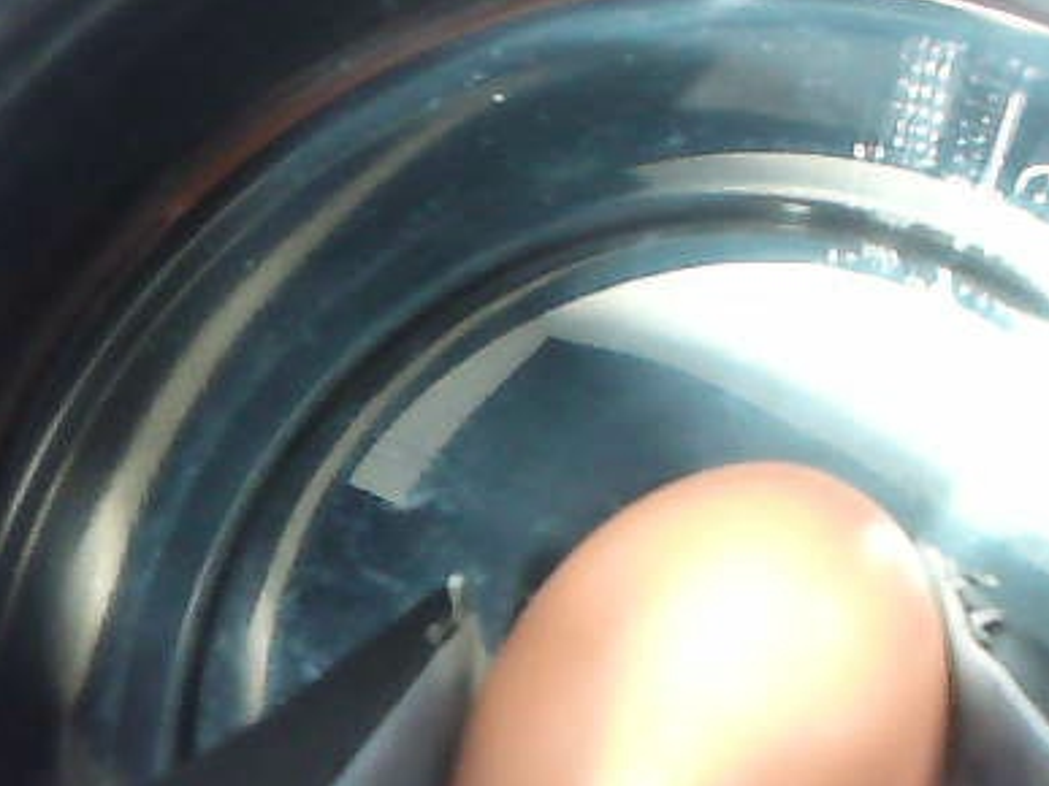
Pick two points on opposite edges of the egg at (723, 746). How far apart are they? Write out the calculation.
Real size ≈ 4.2 cm
Endpoints: (462, 746), (947, 746)
Size in the image = 947 - 462 = 485 px
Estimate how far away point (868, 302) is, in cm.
16.2
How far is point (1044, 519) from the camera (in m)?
0.157
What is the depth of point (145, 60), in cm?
11.8
